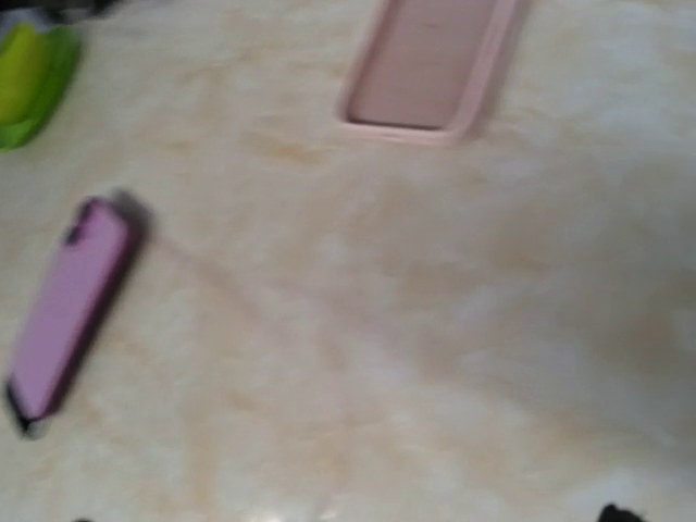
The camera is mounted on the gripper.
Camera-to-purple phone range? Roughly is fine.
Looks like 0.33 meters.
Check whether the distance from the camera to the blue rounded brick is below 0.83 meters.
No blue rounded brick in view, so I can't say.
Find a pink case and give the pixel.
(430, 65)
Give an estimate of the distance between the surface at (84, 285) and the surface at (30, 327). Roughly is fine.
It's about 0.07 meters.
